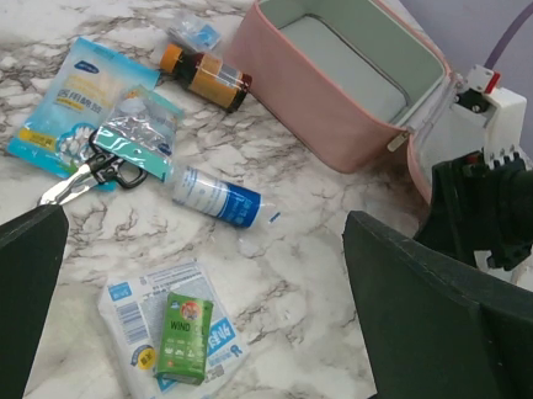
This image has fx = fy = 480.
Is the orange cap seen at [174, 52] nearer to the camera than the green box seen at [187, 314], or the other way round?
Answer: The green box is closer.
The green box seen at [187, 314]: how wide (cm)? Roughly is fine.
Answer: About 3 cm across.
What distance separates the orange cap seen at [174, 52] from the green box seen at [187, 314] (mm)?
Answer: Around 284 mm, point to point.
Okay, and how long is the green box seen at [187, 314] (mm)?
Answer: close to 59 mm
